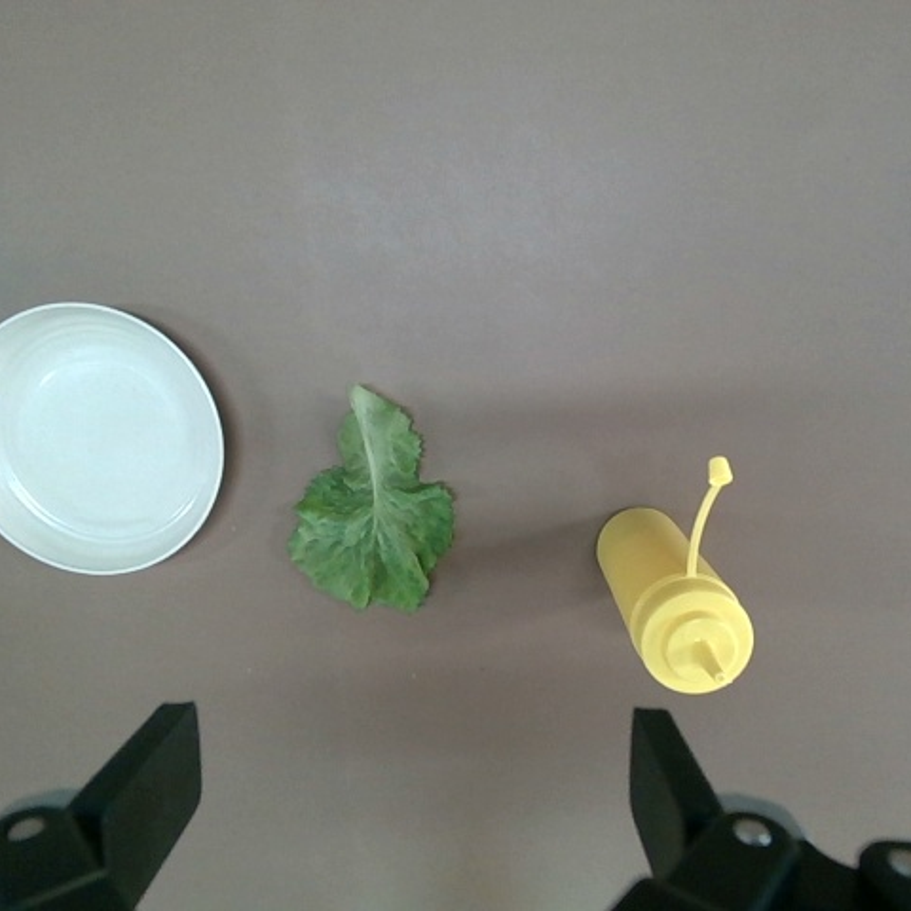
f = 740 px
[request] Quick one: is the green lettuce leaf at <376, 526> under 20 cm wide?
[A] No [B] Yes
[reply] [B] Yes
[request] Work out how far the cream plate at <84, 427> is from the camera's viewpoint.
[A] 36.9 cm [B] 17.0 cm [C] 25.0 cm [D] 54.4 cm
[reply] [D] 54.4 cm
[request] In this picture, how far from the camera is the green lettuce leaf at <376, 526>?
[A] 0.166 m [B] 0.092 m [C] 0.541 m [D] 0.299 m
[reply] [C] 0.541 m
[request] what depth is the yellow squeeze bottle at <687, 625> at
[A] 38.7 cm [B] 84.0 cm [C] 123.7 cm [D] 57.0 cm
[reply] [A] 38.7 cm
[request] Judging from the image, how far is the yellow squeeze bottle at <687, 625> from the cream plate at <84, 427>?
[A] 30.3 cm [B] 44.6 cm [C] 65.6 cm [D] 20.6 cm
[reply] [B] 44.6 cm
